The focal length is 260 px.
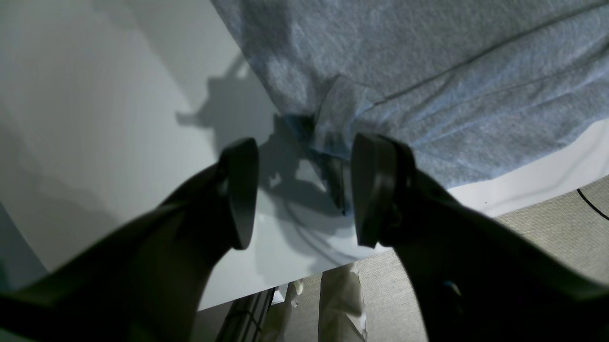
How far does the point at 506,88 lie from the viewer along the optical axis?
0.211 metres

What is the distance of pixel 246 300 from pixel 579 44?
26.07 inches

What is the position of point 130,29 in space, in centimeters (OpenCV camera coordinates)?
(-16.8, -13.5, 24.0)

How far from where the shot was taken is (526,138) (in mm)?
224

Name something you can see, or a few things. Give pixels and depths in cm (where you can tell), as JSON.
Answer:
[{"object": "table", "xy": [94, 118], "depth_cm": 28.2}, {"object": "black cable", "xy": [589, 204]}, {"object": "carpeted floor", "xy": [553, 227], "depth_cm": 102.6}, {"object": "t-shirt", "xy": [428, 71], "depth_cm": 21.6}]

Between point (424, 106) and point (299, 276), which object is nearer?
point (424, 106)

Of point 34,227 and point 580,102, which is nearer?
point 580,102

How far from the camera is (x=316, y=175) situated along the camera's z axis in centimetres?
26.0

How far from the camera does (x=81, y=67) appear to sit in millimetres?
262

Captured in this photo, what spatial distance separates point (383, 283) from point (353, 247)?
102.0 centimetres

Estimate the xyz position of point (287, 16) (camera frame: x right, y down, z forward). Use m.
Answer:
(-0.018, -0.132, 0.215)

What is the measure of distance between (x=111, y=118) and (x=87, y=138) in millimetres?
46

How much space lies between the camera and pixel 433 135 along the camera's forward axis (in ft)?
0.752

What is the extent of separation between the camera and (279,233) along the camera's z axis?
0.292 metres

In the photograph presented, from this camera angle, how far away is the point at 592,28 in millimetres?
192

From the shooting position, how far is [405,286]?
1155mm

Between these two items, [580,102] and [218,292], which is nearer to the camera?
[580,102]

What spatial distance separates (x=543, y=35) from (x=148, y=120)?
1.181ft
